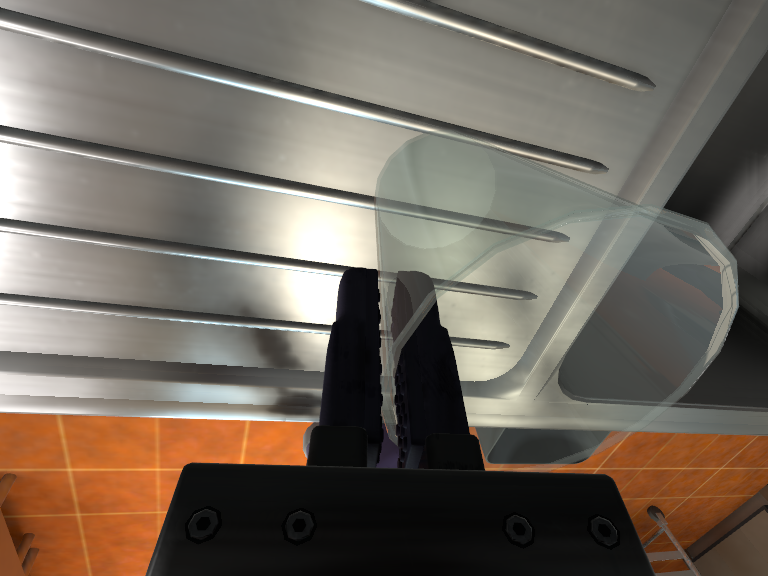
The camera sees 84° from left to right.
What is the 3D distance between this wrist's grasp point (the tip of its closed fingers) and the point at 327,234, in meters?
0.116

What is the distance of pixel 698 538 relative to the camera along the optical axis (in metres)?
3.228

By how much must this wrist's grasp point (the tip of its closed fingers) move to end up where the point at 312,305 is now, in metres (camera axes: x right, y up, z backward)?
(-0.044, -0.010, -0.133)

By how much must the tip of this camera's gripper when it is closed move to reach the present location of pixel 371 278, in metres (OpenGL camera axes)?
(-0.004, 0.003, 0.010)

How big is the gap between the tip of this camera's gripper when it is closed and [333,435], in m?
0.059

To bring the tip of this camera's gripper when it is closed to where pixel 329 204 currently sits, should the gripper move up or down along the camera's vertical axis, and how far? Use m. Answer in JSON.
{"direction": "up", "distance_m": 0.045}

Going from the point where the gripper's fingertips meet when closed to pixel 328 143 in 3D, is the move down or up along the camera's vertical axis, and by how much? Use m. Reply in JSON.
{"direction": "up", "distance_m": 0.071}

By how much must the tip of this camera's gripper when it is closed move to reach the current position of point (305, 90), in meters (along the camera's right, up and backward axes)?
(-0.035, 0.089, -0.062)

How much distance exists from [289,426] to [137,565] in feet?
3.952

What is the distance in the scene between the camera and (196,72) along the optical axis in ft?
0.592

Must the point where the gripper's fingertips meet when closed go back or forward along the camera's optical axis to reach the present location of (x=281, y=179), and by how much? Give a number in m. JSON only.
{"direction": "forward", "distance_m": 0.085}

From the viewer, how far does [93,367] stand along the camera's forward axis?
257 mm

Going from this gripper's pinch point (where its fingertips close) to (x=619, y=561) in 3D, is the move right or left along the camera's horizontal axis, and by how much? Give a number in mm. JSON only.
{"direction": "right", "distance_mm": 33}

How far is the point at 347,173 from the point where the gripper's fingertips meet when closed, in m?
0.109

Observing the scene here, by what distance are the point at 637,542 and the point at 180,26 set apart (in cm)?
21.6

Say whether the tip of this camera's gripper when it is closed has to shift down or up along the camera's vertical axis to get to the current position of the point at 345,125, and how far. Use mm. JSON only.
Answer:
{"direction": "up", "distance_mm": 79}

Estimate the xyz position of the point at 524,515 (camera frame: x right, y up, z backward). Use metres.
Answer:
(0.021, -0.034, -0.064)

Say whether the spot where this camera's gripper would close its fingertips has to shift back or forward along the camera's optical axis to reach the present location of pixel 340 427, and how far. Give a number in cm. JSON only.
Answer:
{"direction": "back", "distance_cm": 5.0}

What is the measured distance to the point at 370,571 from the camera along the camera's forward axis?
0.186 ft

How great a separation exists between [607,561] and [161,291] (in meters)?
0.240
